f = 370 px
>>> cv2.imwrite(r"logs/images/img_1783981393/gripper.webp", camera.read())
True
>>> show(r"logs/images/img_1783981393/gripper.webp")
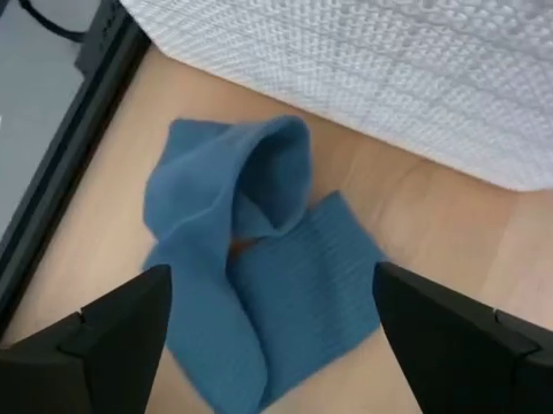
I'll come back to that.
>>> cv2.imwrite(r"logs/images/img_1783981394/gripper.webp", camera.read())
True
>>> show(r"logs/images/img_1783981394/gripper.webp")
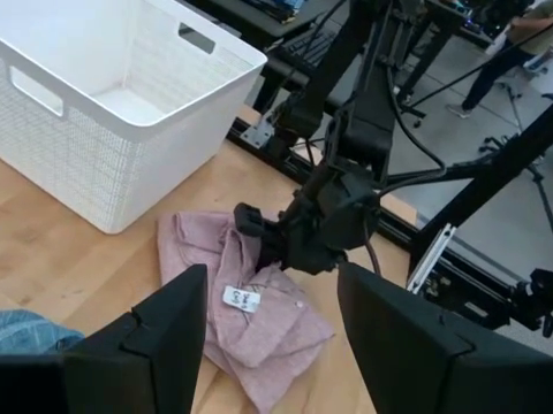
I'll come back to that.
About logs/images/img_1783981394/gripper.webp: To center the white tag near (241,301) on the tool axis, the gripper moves 0 cm to the left and 23 cm down.
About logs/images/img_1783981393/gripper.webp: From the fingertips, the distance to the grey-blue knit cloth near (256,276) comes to 11 cm.
